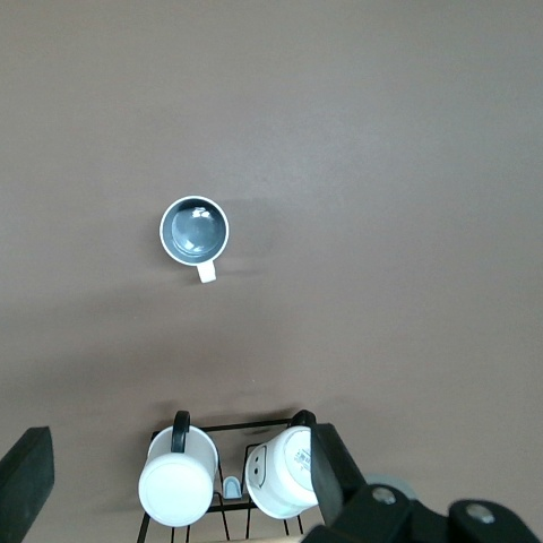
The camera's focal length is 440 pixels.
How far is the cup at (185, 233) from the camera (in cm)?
57.1
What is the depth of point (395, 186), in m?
0.604
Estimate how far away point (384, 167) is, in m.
0.601
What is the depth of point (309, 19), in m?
0.579
